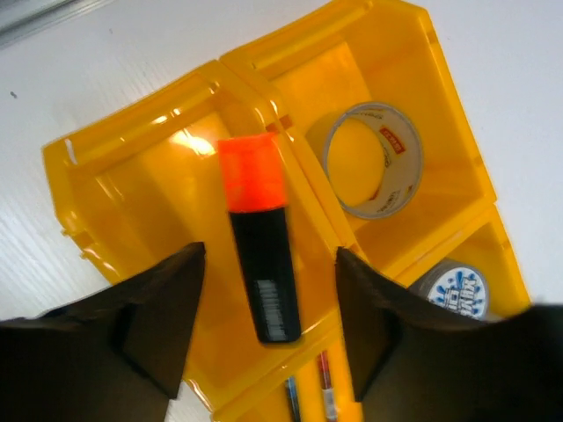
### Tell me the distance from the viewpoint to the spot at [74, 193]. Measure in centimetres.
Roughly 17.7 centimetres

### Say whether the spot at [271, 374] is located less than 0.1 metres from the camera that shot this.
No

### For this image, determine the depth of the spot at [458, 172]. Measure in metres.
Roughly 0.248 metres

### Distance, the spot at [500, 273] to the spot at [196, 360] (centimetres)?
Roughly 23.4 centimetres

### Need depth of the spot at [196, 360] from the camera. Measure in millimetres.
Roughly 198 millimetres

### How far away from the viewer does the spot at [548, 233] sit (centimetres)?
Roughly 37.6 centimetres

